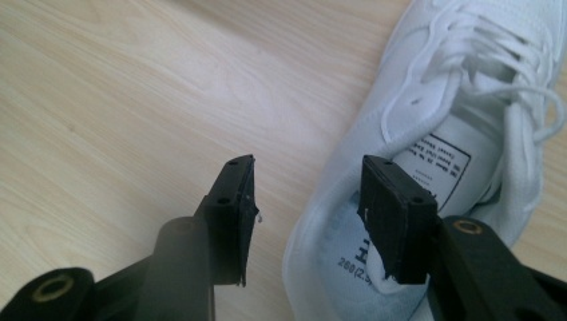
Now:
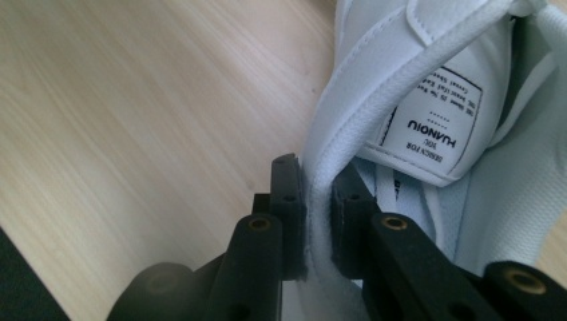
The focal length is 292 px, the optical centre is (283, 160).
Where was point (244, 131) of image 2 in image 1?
[58, 86]
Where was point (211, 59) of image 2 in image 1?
[17, 35]
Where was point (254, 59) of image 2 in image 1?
[54, 24]
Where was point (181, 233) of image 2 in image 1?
[22, 187]
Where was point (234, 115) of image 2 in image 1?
[47, 75]
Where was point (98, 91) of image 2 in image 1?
out of view
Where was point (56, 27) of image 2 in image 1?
out of view
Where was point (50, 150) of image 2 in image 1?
out of view
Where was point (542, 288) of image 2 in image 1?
on the gripper
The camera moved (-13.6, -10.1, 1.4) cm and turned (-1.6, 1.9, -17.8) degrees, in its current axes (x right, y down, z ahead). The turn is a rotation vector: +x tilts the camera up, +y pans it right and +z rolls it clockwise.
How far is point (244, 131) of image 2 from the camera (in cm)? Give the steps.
In image 1: (58, 86)
Lens distortion: small
Corrected for the turn = (58, 86) rotated by (1.6, -1.9, 17.8) degrees = (76, 6)
Parallax in x = 76 - 244 = -168 px
Pixels from centre = 76 - 283 = -207 px
Depth = (focal length * move right - pixels from centre * move ahead) / parallax = (292 * (-13.6) - (-207) * 1.4) / (-168) = (-3971.2 - (-289.8)) / (-168) = -3681.4 / (-168) = 21.9 cm
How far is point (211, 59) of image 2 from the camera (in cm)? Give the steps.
In image 1: (17, 35)
Lens distortion: small
Corrected for the turn = (17, 35) rotated by (1.6, -1.9, 17.8) degrees = (50, -59)
Parallax in x = 50 - 211 = -161 px
Pixels from centre = 50 - 283 = -233 px
Depth = (focal length * move right - pixels from centre * move ahead) / parallax = (292 * (-13.6) - (-233) * 1.4) / (-161) = (-3971.2 - (-326.2)) / (-161) = -3645 / (-161) = 22.6 cm
